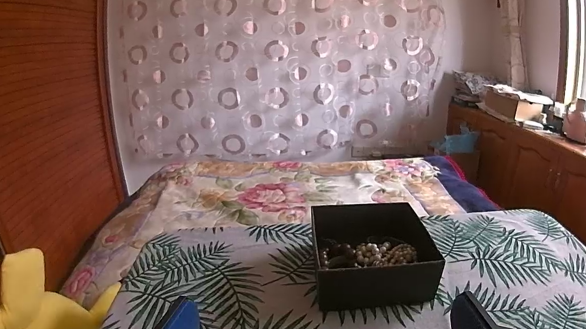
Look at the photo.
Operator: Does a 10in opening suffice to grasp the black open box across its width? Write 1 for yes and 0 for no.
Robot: 1
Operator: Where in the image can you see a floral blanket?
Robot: [275, 188]
